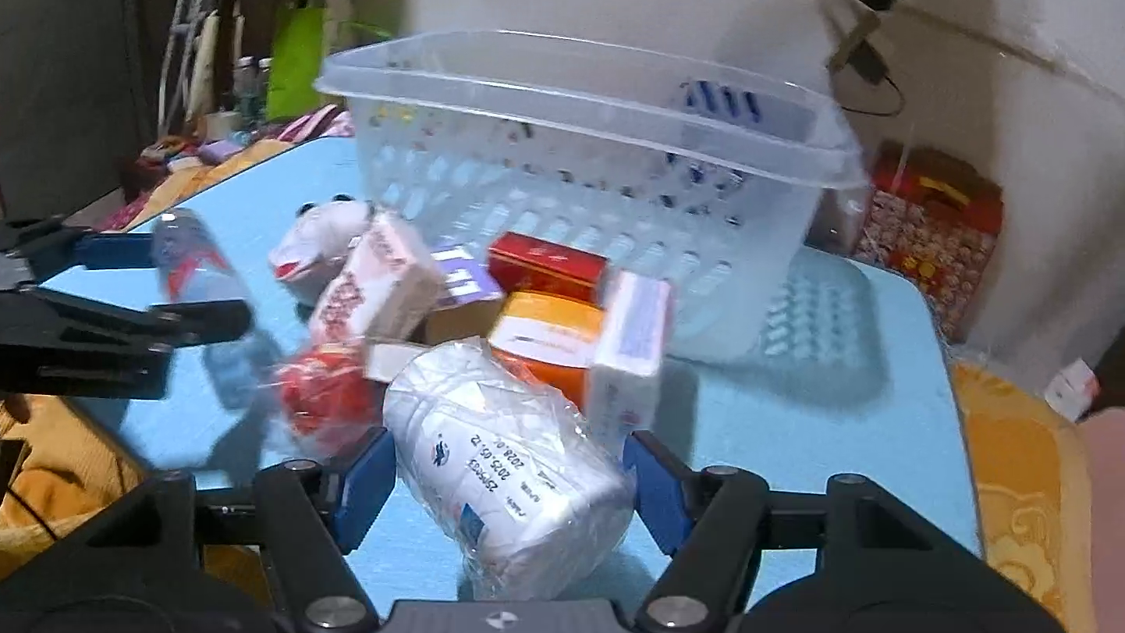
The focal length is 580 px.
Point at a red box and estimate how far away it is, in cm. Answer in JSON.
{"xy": [545, 265], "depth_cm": 27.8}
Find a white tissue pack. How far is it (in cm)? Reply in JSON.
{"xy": [631, 351], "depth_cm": 21.7}
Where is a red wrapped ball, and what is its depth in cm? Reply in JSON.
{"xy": [323, 399], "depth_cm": 21.2}
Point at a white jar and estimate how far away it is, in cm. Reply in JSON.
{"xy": [510, 469], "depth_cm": 11.7}
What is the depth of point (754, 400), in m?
0.276
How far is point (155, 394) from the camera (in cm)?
18.0
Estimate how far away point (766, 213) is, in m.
0.238
